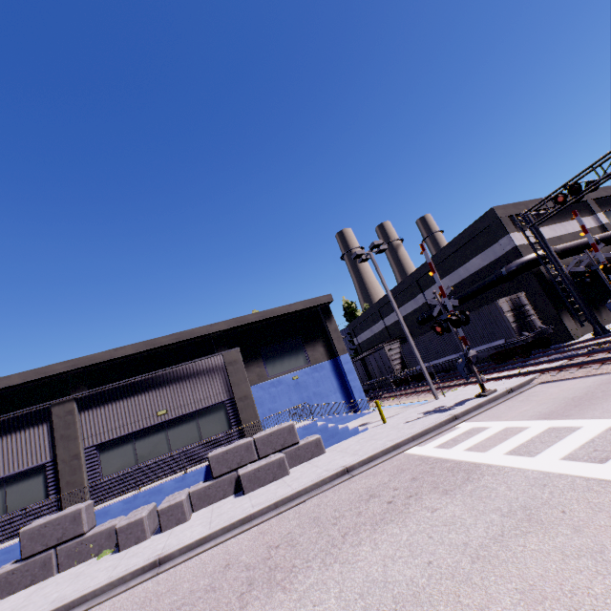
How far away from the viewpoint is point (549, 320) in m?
21.5

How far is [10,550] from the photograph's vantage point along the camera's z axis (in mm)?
11188

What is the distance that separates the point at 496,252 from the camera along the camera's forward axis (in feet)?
79.0

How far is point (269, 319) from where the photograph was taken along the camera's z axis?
27.0 meters

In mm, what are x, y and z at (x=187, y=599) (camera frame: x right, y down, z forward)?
(-2414, 6010, 6254)

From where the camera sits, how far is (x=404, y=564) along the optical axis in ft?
15.9

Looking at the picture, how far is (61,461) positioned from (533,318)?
89.6 ft

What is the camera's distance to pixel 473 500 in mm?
5949

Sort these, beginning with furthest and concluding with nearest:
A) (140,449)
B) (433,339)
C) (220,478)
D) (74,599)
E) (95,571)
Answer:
1. (433,339)
2. (140,449)
3. (220,478)
4. (95,571)
5. (74,599)

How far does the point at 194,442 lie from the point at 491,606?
14634 millimetres

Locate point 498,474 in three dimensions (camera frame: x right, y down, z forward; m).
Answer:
(4.20, 3.66, 6.63)

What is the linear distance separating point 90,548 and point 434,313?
1723 centimetres

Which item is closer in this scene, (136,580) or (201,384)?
(136,580)

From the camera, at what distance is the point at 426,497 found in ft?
22.2

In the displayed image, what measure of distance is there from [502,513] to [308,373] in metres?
21.7

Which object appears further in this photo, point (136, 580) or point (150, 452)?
point (150, 452)

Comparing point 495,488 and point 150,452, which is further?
point 150,452

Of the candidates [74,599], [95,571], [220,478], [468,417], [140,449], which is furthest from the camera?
[140,449]

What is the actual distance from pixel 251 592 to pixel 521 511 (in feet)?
16.4

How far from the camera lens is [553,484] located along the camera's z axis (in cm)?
550

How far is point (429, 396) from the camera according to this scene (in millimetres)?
20547

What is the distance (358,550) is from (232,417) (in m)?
11.6

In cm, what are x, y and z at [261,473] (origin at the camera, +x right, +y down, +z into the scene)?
(-179, 674, 1230)
